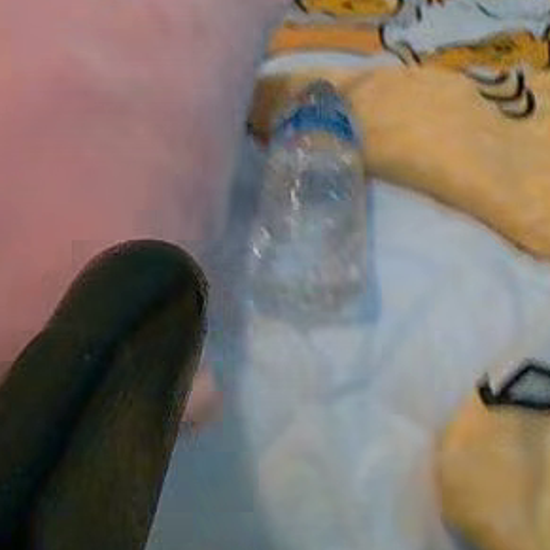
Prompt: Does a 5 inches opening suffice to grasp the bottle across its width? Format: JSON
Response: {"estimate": true}

